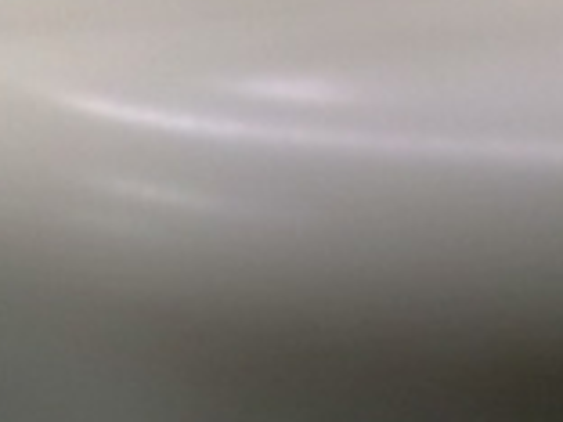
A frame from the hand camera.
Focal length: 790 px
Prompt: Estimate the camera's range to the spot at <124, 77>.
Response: 5.5 centimetres

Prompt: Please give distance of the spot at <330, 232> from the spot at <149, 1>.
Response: 2.4 centimetres

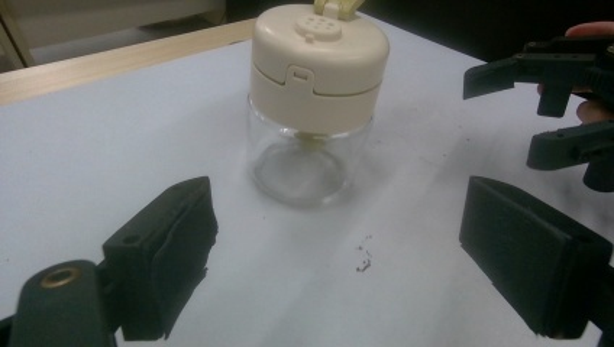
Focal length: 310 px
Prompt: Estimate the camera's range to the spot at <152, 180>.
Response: 22.6 centimetres

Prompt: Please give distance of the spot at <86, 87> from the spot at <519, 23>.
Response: 65.3 centimetres

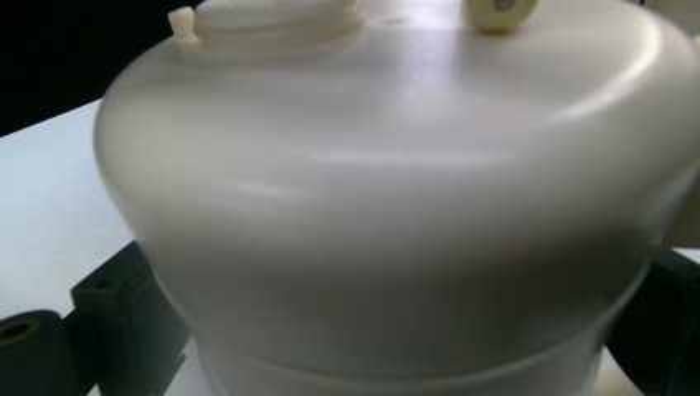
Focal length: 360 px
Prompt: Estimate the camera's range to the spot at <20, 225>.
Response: 21.0 centimetres

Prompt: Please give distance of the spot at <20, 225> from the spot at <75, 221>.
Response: 3.3 centimetres

